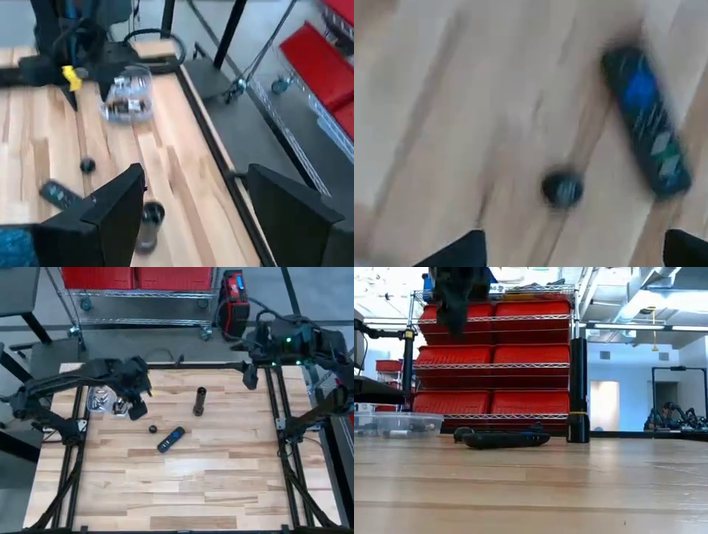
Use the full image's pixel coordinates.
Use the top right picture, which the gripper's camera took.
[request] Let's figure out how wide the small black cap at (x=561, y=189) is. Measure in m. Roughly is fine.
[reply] 0.03
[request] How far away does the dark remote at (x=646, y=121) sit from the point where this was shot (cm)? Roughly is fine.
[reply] 30
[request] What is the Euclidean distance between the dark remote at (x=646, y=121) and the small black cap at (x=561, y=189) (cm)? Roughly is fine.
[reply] 9
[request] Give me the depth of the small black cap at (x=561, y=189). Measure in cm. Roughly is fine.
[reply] 29
